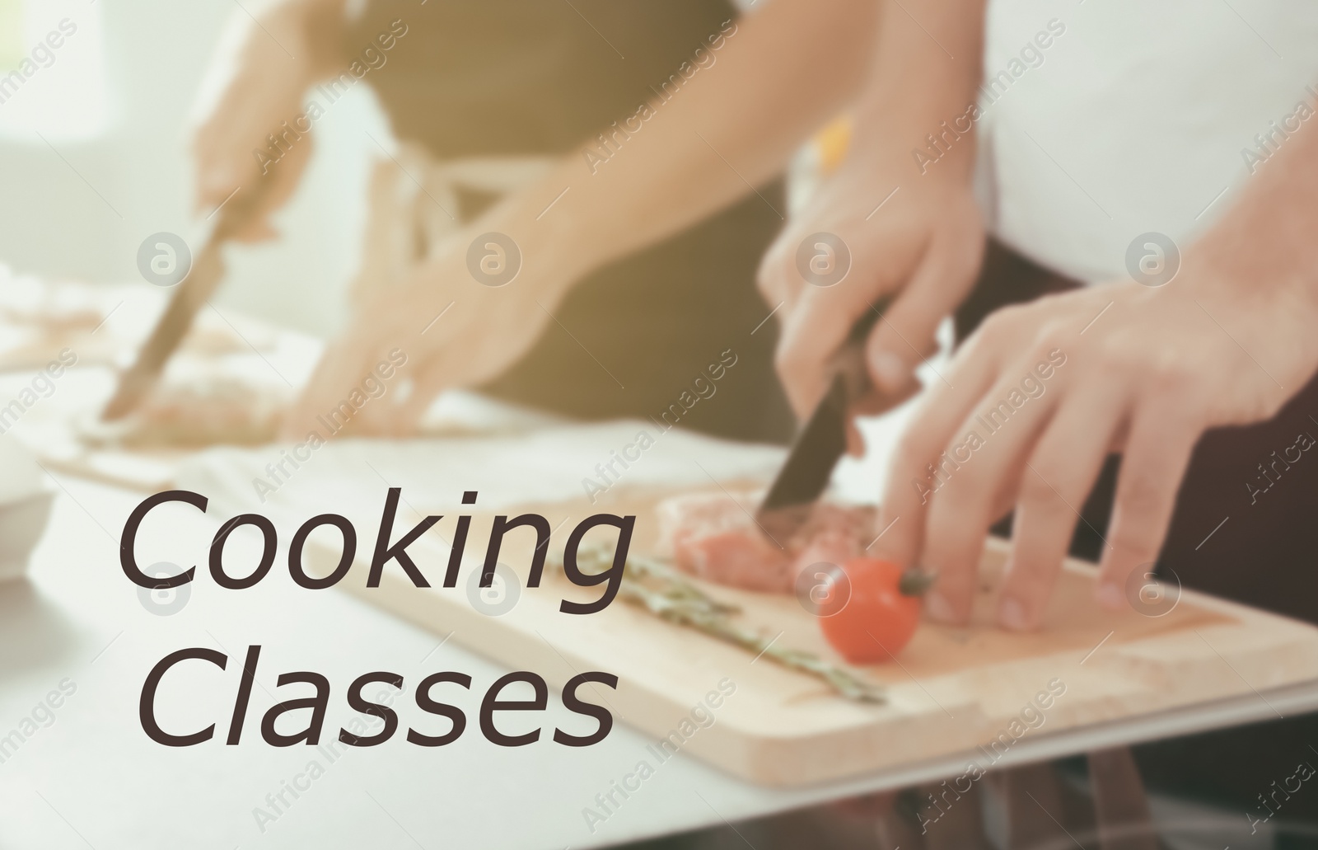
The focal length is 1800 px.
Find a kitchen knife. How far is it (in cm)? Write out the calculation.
Location: (821, 439)
Edges: (771, 538), (887, 298)
Span in the image = sqrt((887 - 771)**2 + (538 - 298)**2) = 267 px
True span ~ 11.6 cm
Depth = focal length * true span / span in the image = 1800 * 11.6 / 267 = 78.2 cm
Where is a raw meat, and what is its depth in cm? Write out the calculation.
Location: (749, 549)
Edges: (662, 533), (867, 542)
Span in the image = sqrt((867 - 662)**2 + (542 - 533)**2) = 205 px
True span ~ 8.5 cm
Depth = focal length * true span / span in the image = 1800 * 8.5 / 205 = 74.6 cm
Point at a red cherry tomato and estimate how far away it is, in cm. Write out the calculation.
Location: (873, 614)
Edges: (860, 663), (886, 561)
Span in the image = sqrt((886 - 860)**2 + (663 - 561)**2) = 105 px
True span ~ 3.8 cm
Depth = focal length * true span / span in the image = 1800 * 3.8 / 105 = 65.1 cm
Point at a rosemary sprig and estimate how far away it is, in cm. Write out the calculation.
Location: (716, 618)
Edges: (579, 551), (885, 700)
Span in the image = sqrt((885 - 579)**2 + (700 - 551)**2) = 340 px
True span ~ 13.0 cm
Depth = focal length * true span / span in the image = 1800 * 13.0 / 340 = 68.8 cm
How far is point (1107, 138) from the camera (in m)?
0.817
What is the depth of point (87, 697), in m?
0.616
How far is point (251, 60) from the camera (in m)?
1.070
